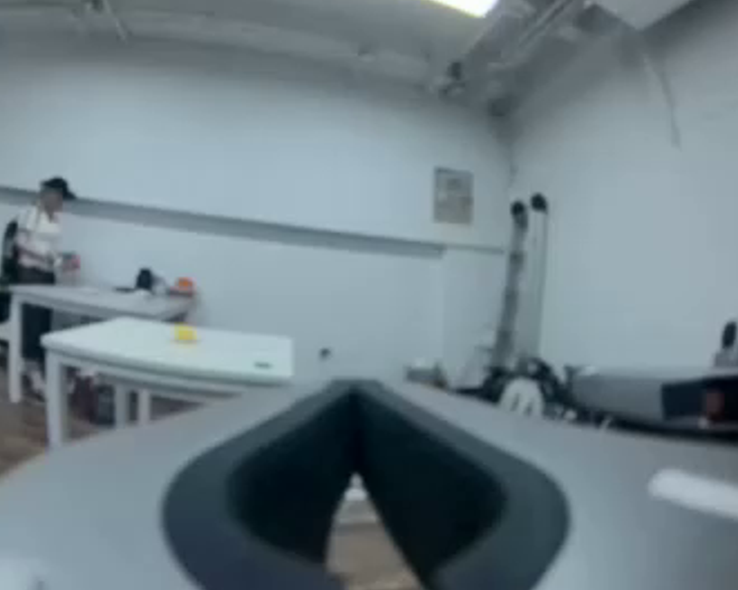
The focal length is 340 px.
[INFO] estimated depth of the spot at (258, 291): 9.2 feet
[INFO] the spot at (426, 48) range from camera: 8.0 feet
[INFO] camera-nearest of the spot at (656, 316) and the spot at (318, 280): The spot at (656, 316)
